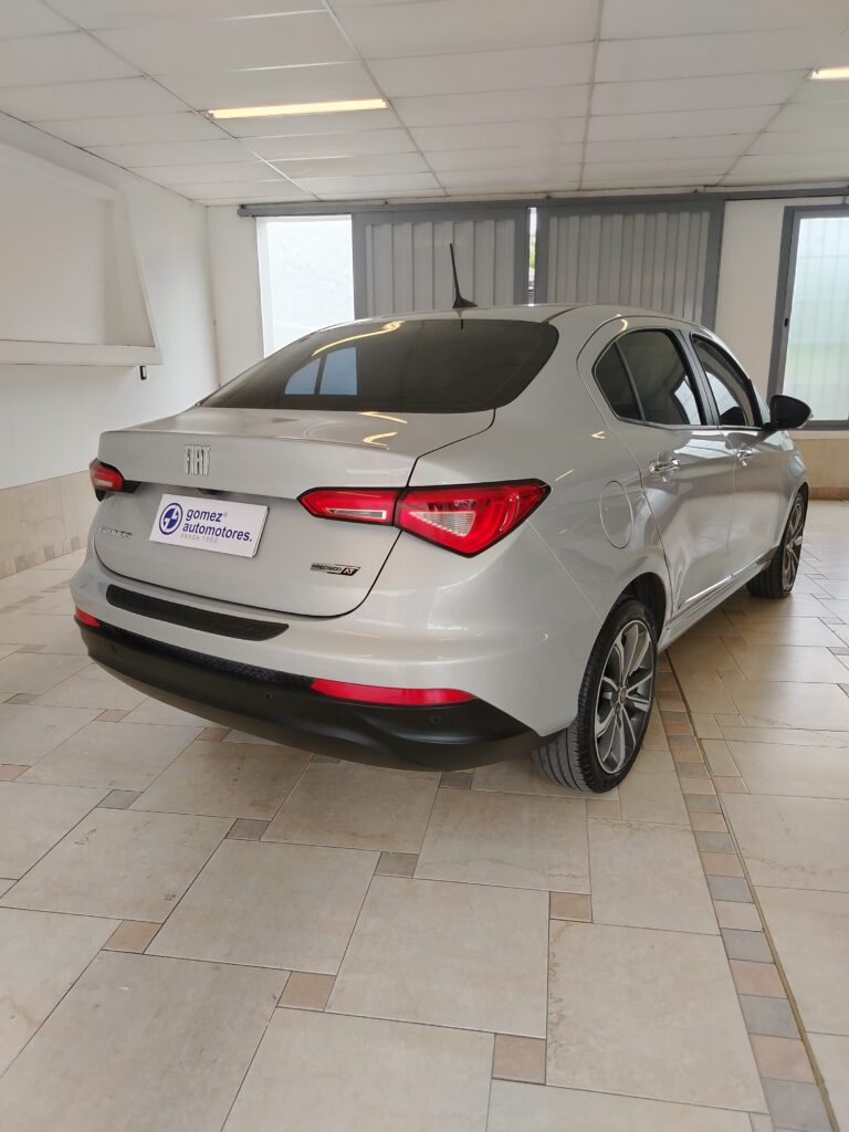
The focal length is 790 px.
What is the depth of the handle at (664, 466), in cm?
235.7
